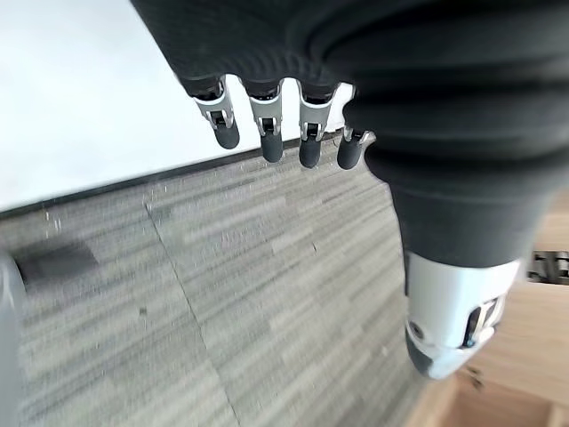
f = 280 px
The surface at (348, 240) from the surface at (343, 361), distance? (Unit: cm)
40.5

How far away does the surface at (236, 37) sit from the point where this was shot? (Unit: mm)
66

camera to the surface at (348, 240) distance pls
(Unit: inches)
38.3

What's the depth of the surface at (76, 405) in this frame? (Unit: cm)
47.0

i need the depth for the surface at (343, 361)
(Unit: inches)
36.5

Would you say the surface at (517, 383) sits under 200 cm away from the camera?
yes

